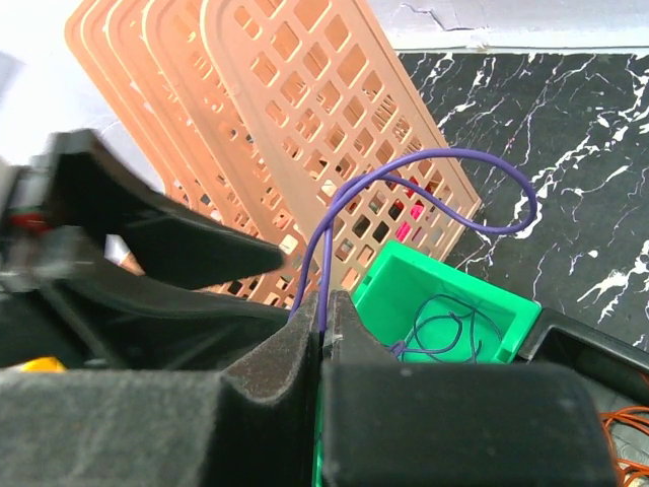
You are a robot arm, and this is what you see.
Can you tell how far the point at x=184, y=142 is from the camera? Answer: 14.8 inches
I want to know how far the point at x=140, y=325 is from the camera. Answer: 7.3 inches
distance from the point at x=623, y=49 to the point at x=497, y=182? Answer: 6.5 inches
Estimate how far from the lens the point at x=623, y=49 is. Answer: 15.0 inches
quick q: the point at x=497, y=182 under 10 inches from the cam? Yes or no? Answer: no
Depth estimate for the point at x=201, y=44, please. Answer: 11.1 inches
